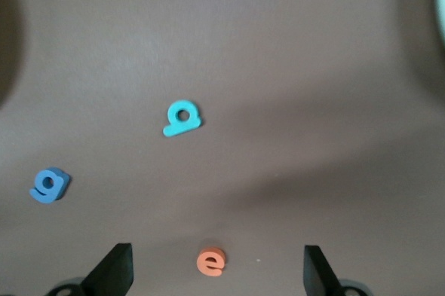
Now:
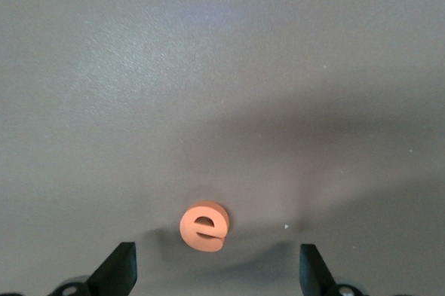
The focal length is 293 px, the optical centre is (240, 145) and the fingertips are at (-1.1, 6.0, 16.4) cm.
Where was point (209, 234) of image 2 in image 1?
[213, 267]
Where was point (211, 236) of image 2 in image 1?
[215, 268]
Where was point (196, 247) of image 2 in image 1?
[206, 273]
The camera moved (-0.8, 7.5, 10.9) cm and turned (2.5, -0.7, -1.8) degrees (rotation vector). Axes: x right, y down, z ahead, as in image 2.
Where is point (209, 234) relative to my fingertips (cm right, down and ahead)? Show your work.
Match in image 1: (213, 267)
Lens distortion: small
With the camera's turn undone = (213, 267) rotated by (-2.5, 0.7, 1.8) degrees = (212, 281)
Shift in y = 281 - 234 = 47 px
Pixels from centre = 281 - 145 = 136 px
Depth = (focal length × move down - pixels from centre × move ahead) / shift = (293 × 7.5 - 136 × 10.9) / 47 = (2197.5 - 1482.4) / 47 = 715.1 / 47 = 15.2 cm
Right of the camera = (x - centre x) × depth / focal length = (209 - 240) × 15.2 / 293 = -1.6 cm
Down from the camera = (y - centre y) × depth / focal length = (234 - 145) × 15.2 / 293 = 4.6 cm
From the fingertips = (right, down, depth) - fingertips = (-1.6, 4.6, 15.2) - (-1.1, 6.0, 16.4) = (-0.5, -1.4, -1.2) cm
Between the fingers? maybe
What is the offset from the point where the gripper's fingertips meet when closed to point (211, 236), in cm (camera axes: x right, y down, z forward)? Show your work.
Match in image 1: (215, 268)
Lens distortion: small
With the camera's turn undone = (215, 268) rotated by (-2.5, 0.7, 1.8) degrees = (214, 282)
Shift in y = 282 - 236 = 46 px
Pixels from centre = 282 - 145 = 137 px
Depth = (focal length × move down - pixels from centre × move ahead) / shift = (293 × 7.5 - 137 × 10.9) / 46 = (2197.5 - 1493.3) / 46 = 704.2 / 46 = 15.3 cm
Right of the camera = (x - centre x) × depth / focal length = (211 - 240) × 15.3 / 293 = -1.5 cm
Down from the camera = (y - centre y) × depth / focal length = (236 - 145) × 15.3 / 293 = 4.8 cm
From the fingertips = (right, down, depth) - fingertips = (-1.5, 4.8, 15.3) - (-1.1, 6.0, 16.4) = (-0.4, -1.2, -1.1) cm
Between the fingers? maybe
